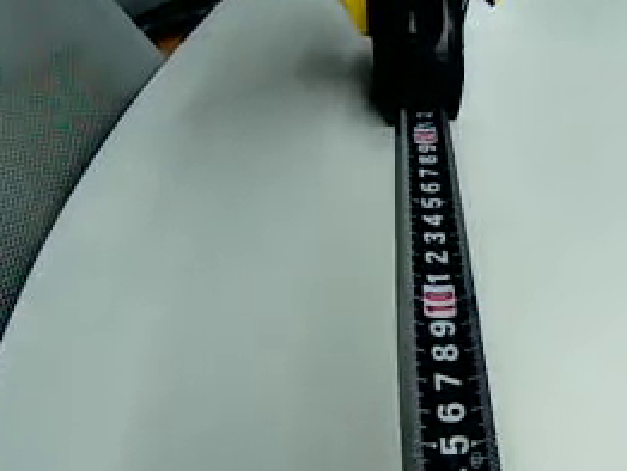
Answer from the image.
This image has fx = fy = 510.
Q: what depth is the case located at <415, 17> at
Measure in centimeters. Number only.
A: 22.9
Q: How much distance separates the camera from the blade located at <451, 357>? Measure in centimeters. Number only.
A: 14.4
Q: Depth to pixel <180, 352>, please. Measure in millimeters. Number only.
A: 194
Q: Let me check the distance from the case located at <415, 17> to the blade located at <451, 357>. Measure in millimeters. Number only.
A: 167
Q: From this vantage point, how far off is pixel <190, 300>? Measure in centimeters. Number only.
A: 21.2
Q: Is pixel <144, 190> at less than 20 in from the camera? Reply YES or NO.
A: YES.
